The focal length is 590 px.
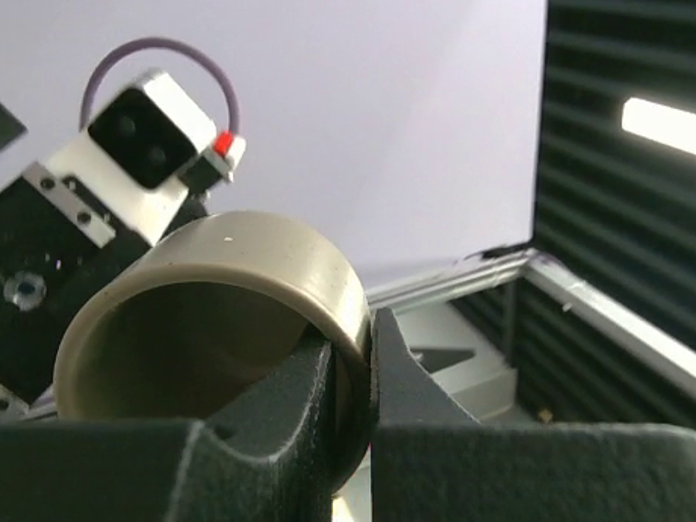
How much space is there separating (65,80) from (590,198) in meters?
2.394

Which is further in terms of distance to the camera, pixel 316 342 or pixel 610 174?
pixel 610 174

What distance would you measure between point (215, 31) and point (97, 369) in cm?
66.2

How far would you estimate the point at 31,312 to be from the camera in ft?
0.867

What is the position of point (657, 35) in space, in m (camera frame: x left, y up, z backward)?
(-1.158, 0.844, -2.111)

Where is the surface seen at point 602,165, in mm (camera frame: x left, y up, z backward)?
(-1107, 414, -2491)

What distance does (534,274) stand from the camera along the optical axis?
3.182 feet

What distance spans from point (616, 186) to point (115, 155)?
2.592m

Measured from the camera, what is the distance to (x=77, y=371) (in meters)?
0.127

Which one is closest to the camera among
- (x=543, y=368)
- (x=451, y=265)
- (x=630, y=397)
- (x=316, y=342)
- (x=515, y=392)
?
(x=316, y=342)

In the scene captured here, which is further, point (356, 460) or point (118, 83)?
point (118, 83)

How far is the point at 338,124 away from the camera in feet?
2.658

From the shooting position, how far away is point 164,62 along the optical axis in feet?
2.341

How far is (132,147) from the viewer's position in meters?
0.276

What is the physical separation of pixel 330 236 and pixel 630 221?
80.37 inches

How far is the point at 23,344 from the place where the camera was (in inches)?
10.52

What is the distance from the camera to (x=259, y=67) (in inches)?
29.46

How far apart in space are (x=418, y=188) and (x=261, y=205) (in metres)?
0.236

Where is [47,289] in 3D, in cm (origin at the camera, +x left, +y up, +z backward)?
(13.2, -1.3, -26.9)

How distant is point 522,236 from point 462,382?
2551mm

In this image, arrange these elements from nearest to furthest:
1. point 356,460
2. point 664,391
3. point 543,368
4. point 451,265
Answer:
1. point 356,460
2. point 451,265
3. point 664,391
4. point 543,368

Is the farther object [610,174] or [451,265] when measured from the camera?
[610,174]

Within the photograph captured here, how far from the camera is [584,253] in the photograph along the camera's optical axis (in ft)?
8.939
